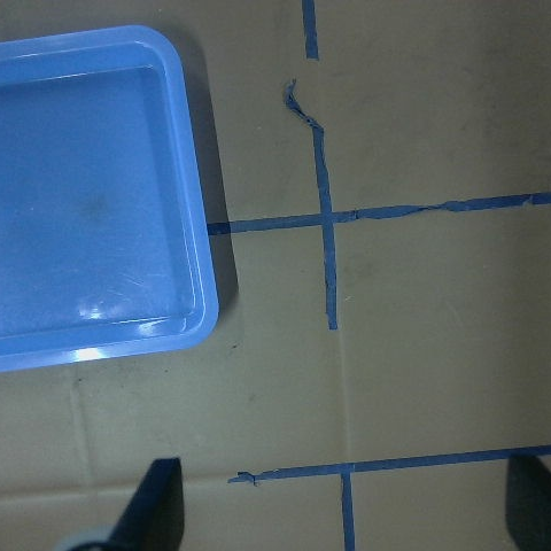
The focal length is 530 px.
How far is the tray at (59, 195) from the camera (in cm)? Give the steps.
Physical size: about 26.4 cm
Edges: (36, 38), (78, 361)
Size in the image = sqrt((78 - 36)^2 + (361 - 38)^2) = 326 px
Depth = focal length * physical size / size in the image = 530 * 26.4 / 326 = 42.9 cm
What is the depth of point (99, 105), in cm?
45.2
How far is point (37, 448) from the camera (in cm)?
50.8
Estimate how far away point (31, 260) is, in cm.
47.4
